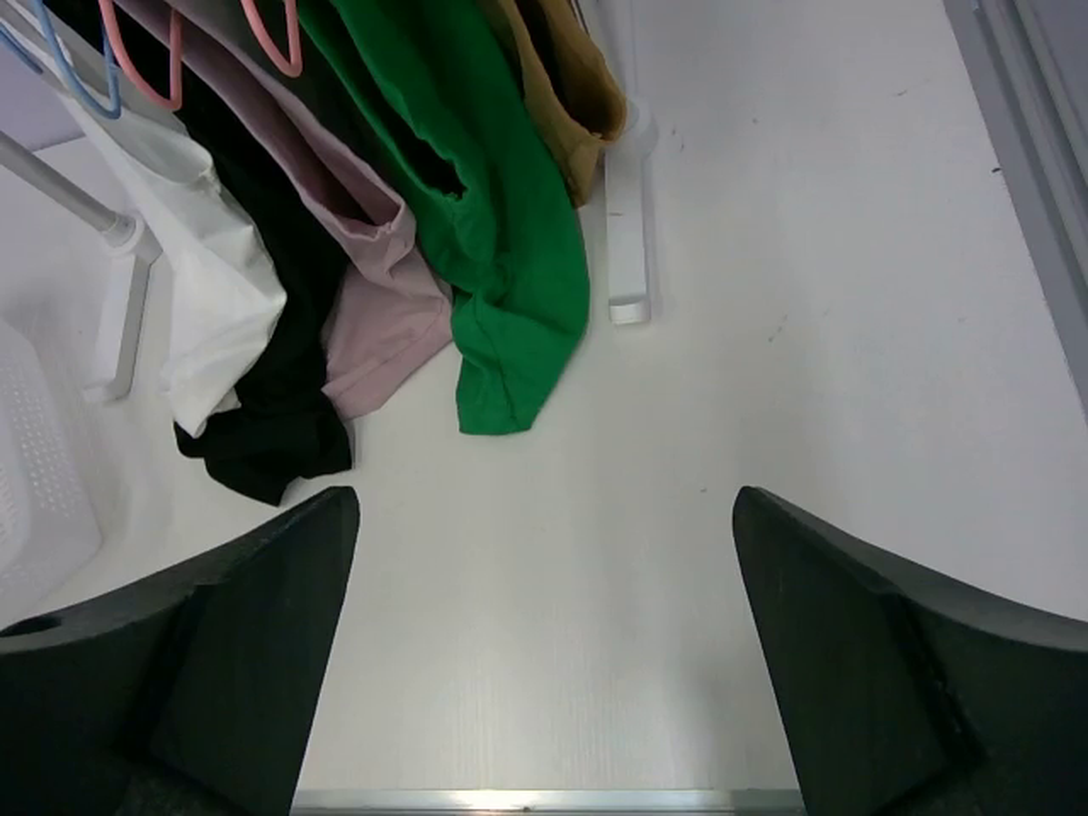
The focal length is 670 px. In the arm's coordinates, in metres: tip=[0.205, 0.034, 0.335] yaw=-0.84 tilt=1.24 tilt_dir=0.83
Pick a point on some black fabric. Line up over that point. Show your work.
Black fabric: pixel (284, 434)
Where the gripper would land: (687, 608)
Offset right in the image ≈ -0.301 m
Offset up in the image ≈ 0.139 m
Image right, in the arm's axes = (cos(yaw), sin(yaw)) = (cos(-0.84), sin(-0.84)) = (0.667, -0.745)
Image up, in the arm's axes = (-sin(yaw), cos(yaw)) = (0.745, 0.667)
Move = offset right × image right + offset up × image up = -0.301 × (0.667, -0.745) + 0.139 × (0.745, 0.667) = (-0.097, 0.317) m
Target = tip + move = (0.205, 0.034) + (-0.097, 0.317) = (0.108, 0.351) m
Distance to move = √((-0.097)² + 0.317²) = 0.332 m
Lined up already (within 0.02 m)? 0.332 ≥ 0.02, so no
